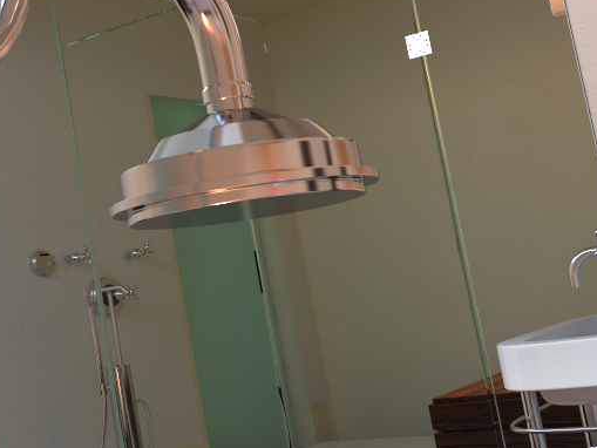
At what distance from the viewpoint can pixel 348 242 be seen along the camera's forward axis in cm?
308

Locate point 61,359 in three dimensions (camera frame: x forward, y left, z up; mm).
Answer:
(3729, 849, -485)

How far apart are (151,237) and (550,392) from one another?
1.84 meters

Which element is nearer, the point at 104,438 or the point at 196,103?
the point at 196,103

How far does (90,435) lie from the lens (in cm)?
367

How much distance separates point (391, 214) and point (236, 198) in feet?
9.09

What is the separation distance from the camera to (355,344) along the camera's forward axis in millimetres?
3082

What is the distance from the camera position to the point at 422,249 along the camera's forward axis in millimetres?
2953

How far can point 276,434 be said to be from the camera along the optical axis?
3254 millimetres

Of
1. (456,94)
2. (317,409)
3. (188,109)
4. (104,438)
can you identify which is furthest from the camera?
(104,438)

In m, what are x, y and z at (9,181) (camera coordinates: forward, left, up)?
(3.84, 1.07, 0.16)

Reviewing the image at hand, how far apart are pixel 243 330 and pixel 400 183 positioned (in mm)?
722

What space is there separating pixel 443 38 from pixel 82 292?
1585 millimetres

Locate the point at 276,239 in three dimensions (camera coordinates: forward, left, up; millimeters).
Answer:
(3218, 69, -49)

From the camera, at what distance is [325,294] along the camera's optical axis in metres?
3.13

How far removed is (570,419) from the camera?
2.75 m

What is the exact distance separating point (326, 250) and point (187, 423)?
80 centimetres

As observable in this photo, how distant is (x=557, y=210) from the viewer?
2.74 m

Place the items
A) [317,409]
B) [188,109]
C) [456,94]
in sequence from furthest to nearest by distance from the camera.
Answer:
1. [188,109]
2. [317,409]
3. [456,94]

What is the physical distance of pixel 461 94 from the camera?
9.45 feet

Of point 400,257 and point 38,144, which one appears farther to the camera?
point 38,144

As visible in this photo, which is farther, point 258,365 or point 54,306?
point 54,306

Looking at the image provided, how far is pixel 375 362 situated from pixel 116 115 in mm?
1258
